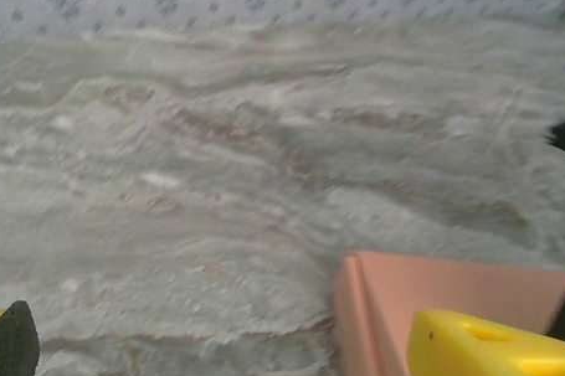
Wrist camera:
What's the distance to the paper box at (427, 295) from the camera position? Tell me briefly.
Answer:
About 271 mm from the camera.
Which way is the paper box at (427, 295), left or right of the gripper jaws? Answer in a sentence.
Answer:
I'd say right.
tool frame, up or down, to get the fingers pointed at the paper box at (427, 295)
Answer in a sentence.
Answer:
You'd move down.
